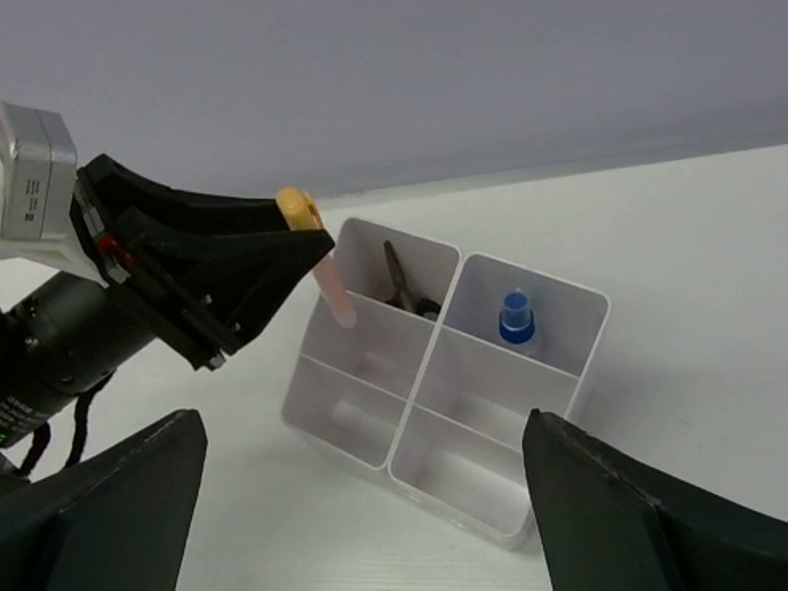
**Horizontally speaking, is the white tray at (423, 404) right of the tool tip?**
yes

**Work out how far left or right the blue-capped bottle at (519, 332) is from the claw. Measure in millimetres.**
101 millimetres to the right

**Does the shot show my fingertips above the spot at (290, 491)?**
yes

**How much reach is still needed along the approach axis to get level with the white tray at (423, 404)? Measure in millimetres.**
about 169 millimetres

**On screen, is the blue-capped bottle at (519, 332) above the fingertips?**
yes

